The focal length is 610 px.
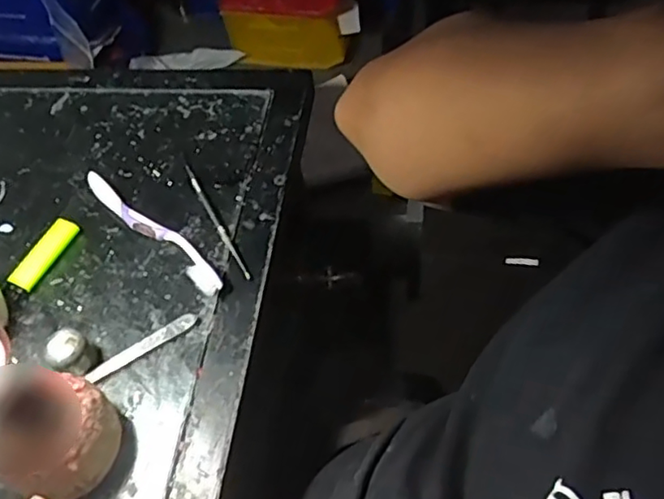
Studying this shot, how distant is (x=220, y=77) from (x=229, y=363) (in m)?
0.319

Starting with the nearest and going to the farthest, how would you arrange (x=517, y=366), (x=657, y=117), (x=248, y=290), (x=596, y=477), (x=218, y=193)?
(x=657, y=117), (x=596, y=477), (x=517, y=366), (x=248, y=290), (x=218, y=193)

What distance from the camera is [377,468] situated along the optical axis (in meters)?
0.379

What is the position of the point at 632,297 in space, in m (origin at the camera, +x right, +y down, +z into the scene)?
(0.137, 0.022, 0.279)

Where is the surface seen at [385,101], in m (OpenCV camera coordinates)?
(0.030, -0.082, 0.341)

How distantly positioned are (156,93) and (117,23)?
0.953 ft

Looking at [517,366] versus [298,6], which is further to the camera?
[298,6]

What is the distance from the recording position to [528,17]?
1.208 m

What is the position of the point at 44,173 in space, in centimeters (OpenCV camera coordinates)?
(-26.7, -7.0, 57.0)

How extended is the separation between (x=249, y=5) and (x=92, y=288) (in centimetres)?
48.4

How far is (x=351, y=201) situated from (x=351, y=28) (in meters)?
0.277

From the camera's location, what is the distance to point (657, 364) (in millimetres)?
252

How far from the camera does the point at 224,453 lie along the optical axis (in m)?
0.410

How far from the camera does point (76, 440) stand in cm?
37.4

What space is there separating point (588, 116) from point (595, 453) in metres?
0.139

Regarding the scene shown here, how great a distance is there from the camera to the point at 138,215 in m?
0.515

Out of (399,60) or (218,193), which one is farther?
(218,193)

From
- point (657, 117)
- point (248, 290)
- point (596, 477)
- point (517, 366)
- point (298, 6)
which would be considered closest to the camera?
point (657, 117)

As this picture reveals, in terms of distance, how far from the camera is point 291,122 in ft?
1.896

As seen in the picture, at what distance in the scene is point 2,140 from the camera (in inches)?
23.57

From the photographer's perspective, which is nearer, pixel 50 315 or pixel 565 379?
pixel 565 379

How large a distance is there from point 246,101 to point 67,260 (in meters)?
0.224

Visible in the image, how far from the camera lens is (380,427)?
0.493m
